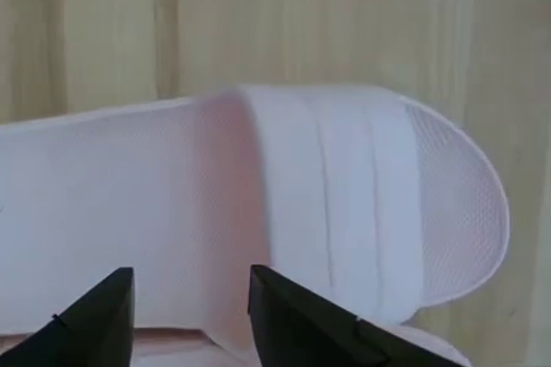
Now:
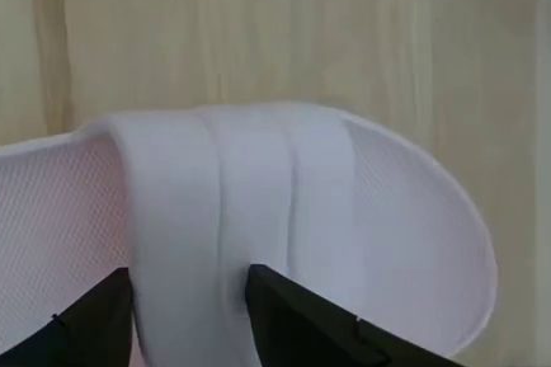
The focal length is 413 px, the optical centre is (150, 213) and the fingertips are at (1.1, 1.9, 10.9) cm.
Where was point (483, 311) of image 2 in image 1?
[493, 262]
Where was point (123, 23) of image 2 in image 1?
[224, 9]
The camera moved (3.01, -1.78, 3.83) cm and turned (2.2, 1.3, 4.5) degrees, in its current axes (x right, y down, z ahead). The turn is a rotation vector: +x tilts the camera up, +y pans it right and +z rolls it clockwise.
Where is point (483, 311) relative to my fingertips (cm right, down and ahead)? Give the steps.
Same point in image 1: (493, 262)
Lens distortion: small
Corrected for the turn = (493, 262) rotated by (-2.2, -1.3, -4.5) degrees = (482, 251)
Shift in y = 251 - 311 = -60 px
Pixels from centre = 251 - 213 = 38 px
Depth = (focal length * move down - pixels from centre * move ahead) / shift = (413 * (-1.78) - 38 * 3.83) / (-60) = (-735.14 - 145.54) / (-60) = -880.68 / (-60) = 14.7 cm
Right of the camera = (x - centre x) * depth / focal length = (483 - 150) * 14.7 / 413 = 11.9 cm
Down from the camera = (y - centre y) * depth / focal length = (311 - 213) * 14.7 / 413 = 3.5 cm
From the fingertips = (right, down, depth) - fingertips = (11.9, 3.5, 14.7) - (1.1, 1.9, 10.9) = (10.8, 1.6, 3.8) cm
Between the fingers? no
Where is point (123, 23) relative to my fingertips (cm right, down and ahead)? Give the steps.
Same point in image 1: (224, 9)
Lens distortion: small
Corrected for the turn = (224, 9) rotated by (-2.2, -1.3, -4.5) degrees = (198, 24)
Shift in x = 198 - 123 = 75 px
Pixels from centre = 198 - 150 = 48 px
Depth = (focal length * move right - pixels from centre * move ahead) / shift = (413 * 3.01 - 48 * 3.83) / 75 = (1243.13 - 183.84) / 75 = 1059.29 / 75 = 14.1 cm
Right of the camera = (x - centre x) * depth / focal length = (123 - 150) * 14.1 / 413 = -0.9 cm
Down from the camera = (y - centre y) * depth / focal length = (23 - 213) * 14.1 / 413 = -6.5 cm
From the fingertips = (right, down, depth) - fingertips = (-0.9, -6.5, 14.1) - (1.1, 1.9, 10.9) = (-2.0, -8.4, 3.2) cm
Between the fingers? no
